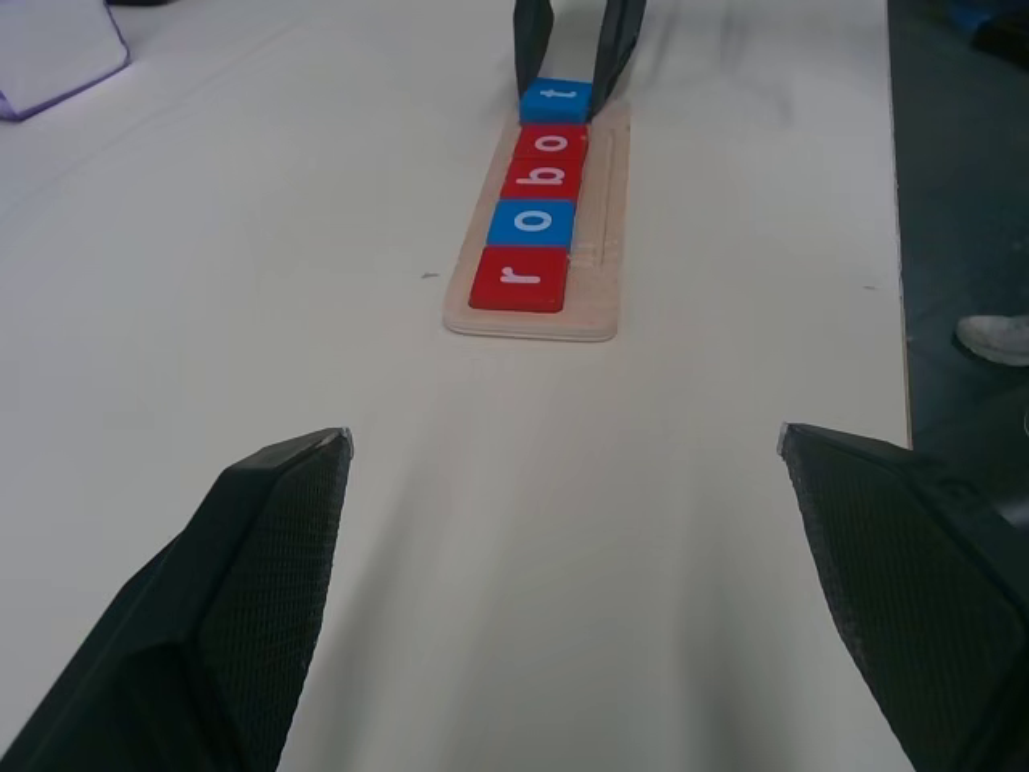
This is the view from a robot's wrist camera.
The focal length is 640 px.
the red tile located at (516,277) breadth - 3.3 cm.
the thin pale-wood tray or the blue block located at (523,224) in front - The thin pale-wood tray.
